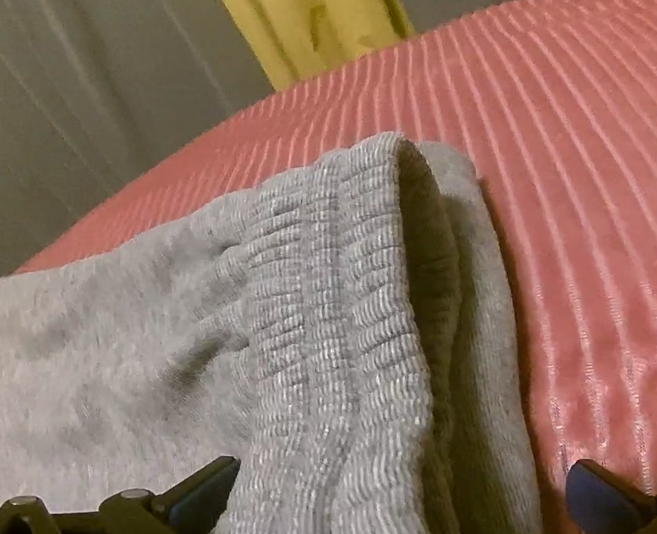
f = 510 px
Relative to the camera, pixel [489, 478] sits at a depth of 108 millimeters.
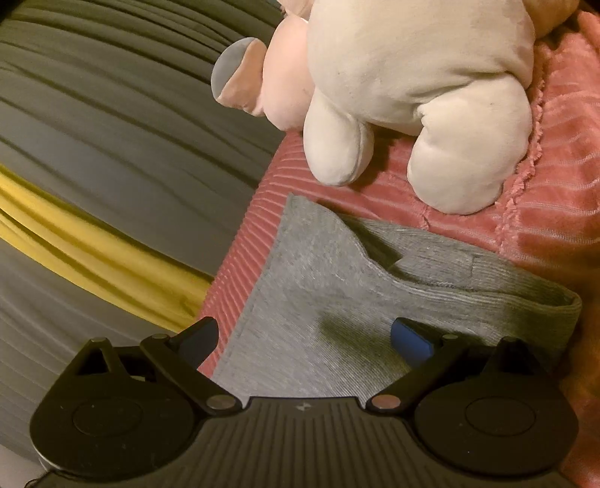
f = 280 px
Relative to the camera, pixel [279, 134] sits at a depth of 1122 millimeters.
